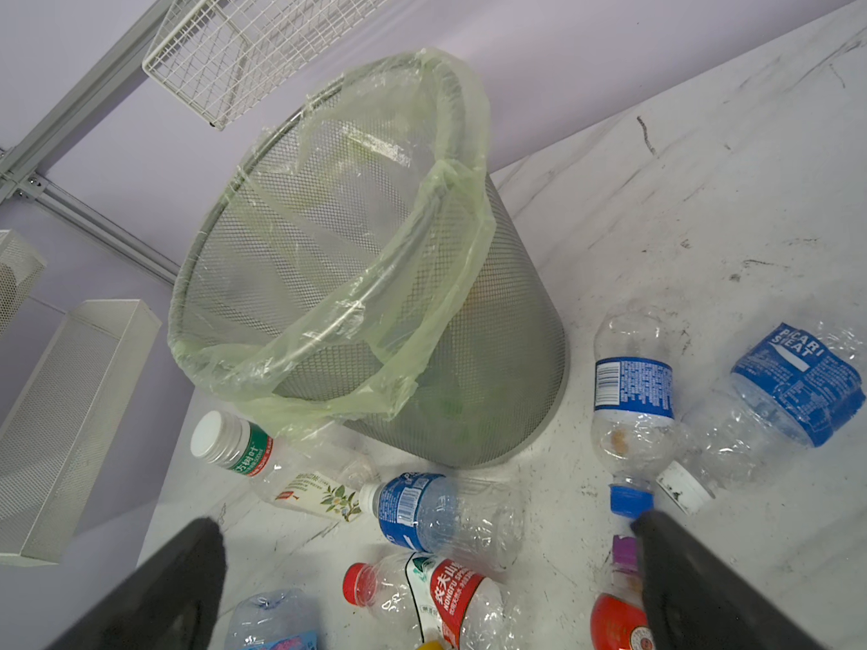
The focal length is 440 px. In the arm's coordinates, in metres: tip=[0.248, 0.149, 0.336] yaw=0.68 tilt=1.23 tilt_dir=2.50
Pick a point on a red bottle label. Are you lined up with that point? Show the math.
Red bottle label: pixel (456, 589)
Going straight down, the gripper lands at: (684, 620)
Gap right in the image ≈ -0.143 m
Gap up in the image ≈ 0.022 m
Image right, in the arm's axes = (cos(yaw), sin(yaw)) = (cos(0.68), sin(0.68)) = (0.778, 0.629)
Image up, in the arm's axes = (-sin(yaw), cos(yaw)) = (-0.629, 0.778)
Move = gap right * image right + gap up * image up = -0.143 * (0.778, 0.629) + 0.022 * (-0.629, 0.778) = (-0.125, -0.073) m
New position = tip + move = (0.248, 0.149) + (-0.125, -0.073) = (0.123, 0.076) m
Length of the move = sqrt((-0.125)^2 + (-0.073)^2) = 0.145 m
Lined up (within 0.02 m)? 0.145 >= 0.02, so no
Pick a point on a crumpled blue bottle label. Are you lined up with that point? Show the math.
Crumpled blue bottle label: pixel (797, 375)
Going straight down, the gripper lands at: (684, 620)
Gap right in the image ≈ 0.120 m
Gap up in the image ≈ 0.115 m
Image right, in the arm's axes = (cos(yaw), sin(yaw)) = (cos(0.68), sin(0.68)) = (0.778, 0.629)
Image up, in the arm's axes = (-sin(yaw), cos(yaw)) = (-0.629, 0.778)
Move = gap right * image right + gap up * image up = 0.120 * (0.778, 0.629) + 0.115 * (-0.629, 0.778) = (0.021, 0.165) m
New position = tip + move = (0.248, 0.149) + (0.021, 0.165) = (0.269, 0.314) m
Length of the move = sqrt(0.021^2 + 0.165^2) = 0.166 m
Lined up (within 0.02 m)? 0.166 >= 0.02, so no
